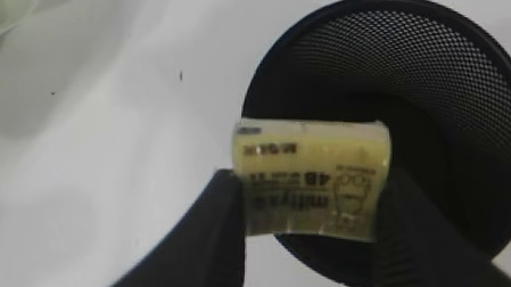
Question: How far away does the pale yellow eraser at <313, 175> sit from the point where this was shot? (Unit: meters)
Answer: about 0.11 m

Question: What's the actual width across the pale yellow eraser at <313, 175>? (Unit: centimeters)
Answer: about 3 cm

